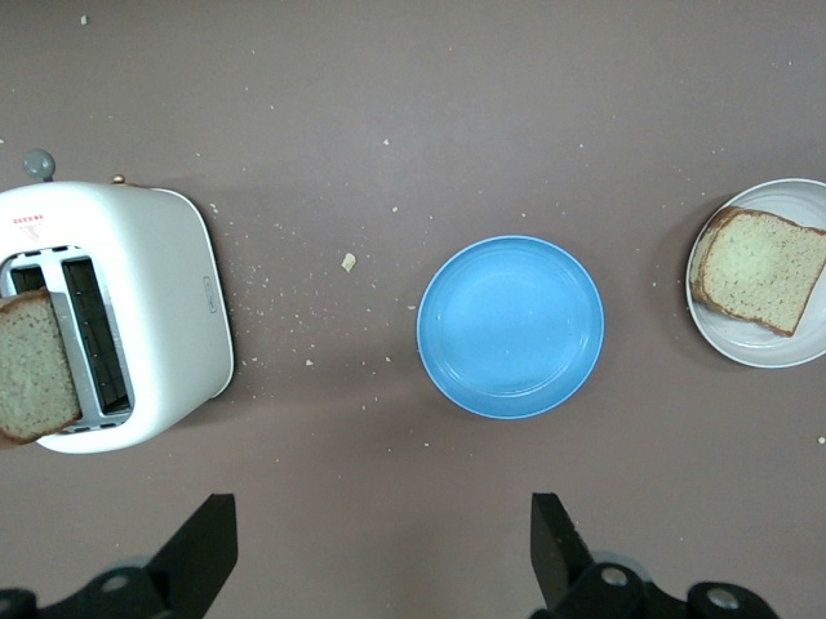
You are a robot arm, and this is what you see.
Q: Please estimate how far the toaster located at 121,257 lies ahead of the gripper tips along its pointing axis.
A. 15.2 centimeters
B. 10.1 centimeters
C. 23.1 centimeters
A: C
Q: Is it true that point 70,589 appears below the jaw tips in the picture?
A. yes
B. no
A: A
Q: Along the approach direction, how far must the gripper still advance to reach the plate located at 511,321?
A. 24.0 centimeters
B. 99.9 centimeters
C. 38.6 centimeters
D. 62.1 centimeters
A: C
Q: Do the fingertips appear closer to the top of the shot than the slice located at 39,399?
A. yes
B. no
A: B
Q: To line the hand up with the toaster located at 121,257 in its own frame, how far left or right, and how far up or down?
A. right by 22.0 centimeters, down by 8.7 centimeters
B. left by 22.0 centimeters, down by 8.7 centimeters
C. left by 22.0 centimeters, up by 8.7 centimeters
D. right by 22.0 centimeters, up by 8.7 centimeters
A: C
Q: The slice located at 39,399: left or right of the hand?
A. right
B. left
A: B
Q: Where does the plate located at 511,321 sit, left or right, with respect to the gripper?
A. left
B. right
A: B
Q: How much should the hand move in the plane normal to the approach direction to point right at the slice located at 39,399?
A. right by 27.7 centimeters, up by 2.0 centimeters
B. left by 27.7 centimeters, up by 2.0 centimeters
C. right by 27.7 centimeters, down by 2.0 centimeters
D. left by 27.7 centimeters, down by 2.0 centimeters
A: D
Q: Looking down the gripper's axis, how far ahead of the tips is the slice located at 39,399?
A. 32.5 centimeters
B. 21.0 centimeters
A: B
